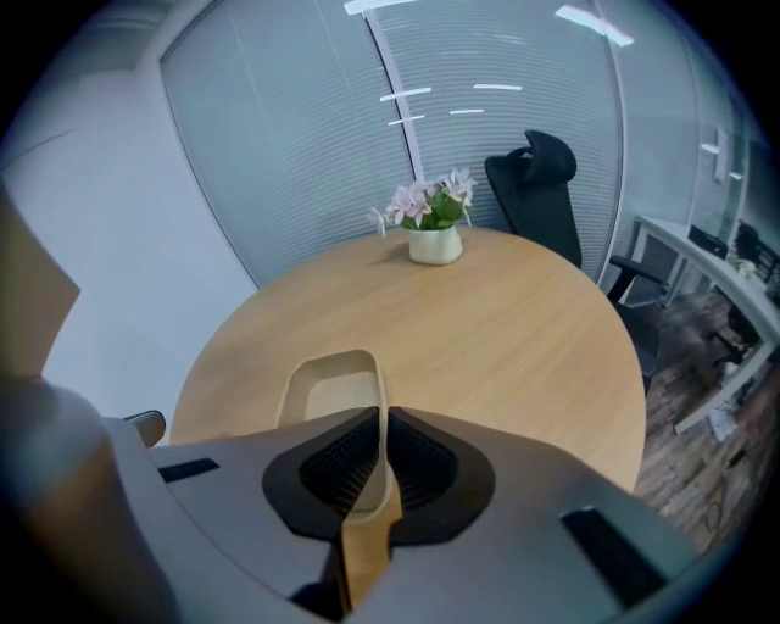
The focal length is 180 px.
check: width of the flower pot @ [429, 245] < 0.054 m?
No
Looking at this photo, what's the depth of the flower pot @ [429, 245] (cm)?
36.0 cm
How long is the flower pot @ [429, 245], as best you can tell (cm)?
11.1 cm
